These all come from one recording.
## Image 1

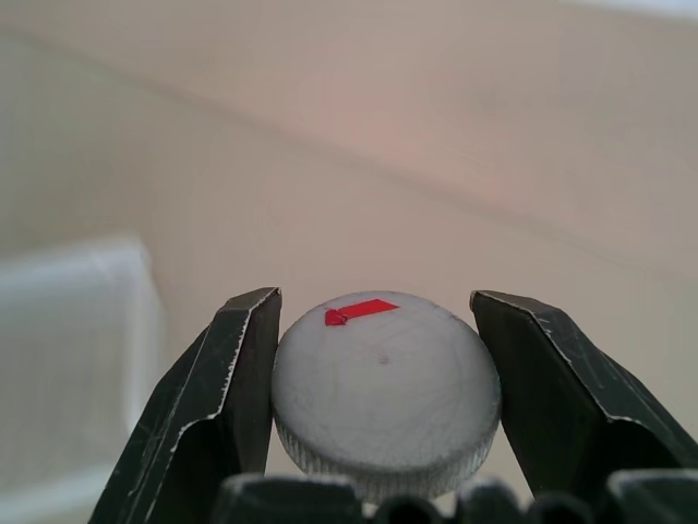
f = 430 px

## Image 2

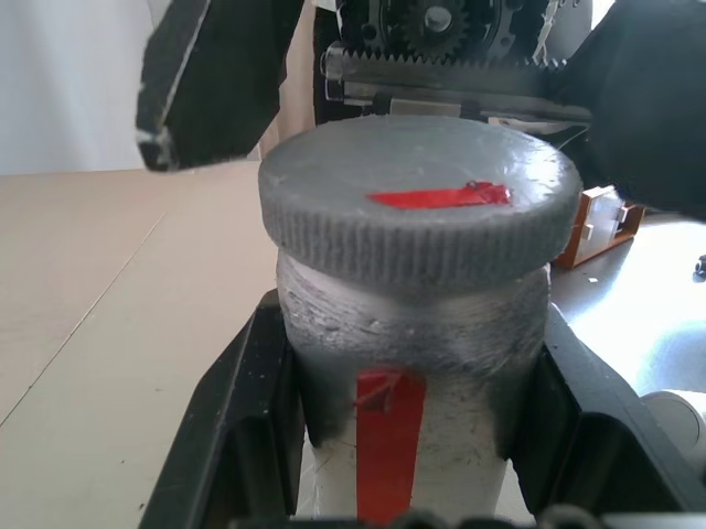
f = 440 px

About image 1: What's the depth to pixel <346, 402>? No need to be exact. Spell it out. Eight centimetres
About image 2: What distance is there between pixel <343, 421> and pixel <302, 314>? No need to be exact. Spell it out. Two centimetres
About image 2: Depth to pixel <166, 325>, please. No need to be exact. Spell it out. Thirty-five centimetres
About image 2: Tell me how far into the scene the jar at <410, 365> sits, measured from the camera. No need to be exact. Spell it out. Six centimetres
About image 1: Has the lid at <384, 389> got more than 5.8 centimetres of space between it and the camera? Yep
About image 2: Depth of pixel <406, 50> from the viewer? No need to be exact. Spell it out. Ten centimetres
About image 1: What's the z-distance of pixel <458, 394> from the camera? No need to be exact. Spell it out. Eight centimetres
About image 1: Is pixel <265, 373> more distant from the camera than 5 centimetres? Yep
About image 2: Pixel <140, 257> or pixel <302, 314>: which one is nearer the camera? Pixel <302, 314>
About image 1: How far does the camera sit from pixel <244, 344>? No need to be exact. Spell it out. Seven centimetres
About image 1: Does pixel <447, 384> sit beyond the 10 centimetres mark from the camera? Nope
